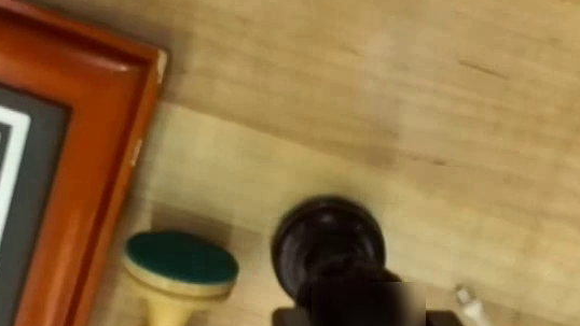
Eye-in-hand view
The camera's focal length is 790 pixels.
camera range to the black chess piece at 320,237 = 19.8 cm.
